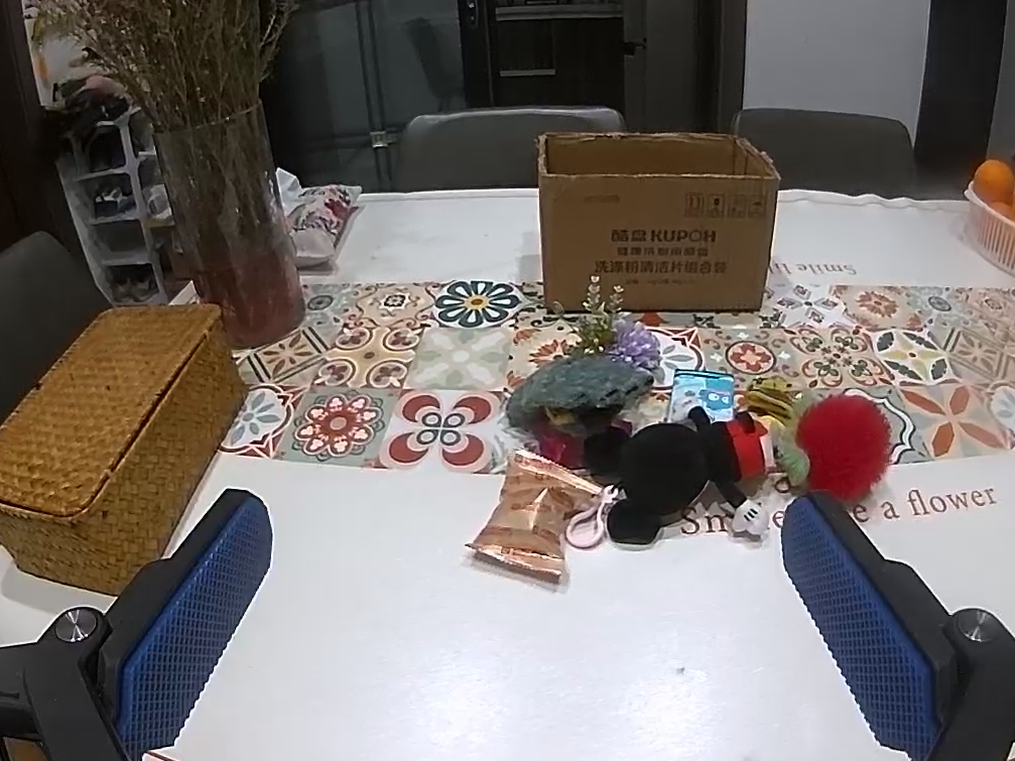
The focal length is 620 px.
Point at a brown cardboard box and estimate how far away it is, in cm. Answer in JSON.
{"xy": [670, 219], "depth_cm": 57.4}
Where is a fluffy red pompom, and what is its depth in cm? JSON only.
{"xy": [844, 436], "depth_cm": 38.8}
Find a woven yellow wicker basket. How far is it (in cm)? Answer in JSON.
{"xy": [88, 478], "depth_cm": 33.1}
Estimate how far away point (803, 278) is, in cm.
68.2
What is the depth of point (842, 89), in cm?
154.5
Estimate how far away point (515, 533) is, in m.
0.38
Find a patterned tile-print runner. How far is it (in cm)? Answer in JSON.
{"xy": [390, 373], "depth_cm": 57.4}
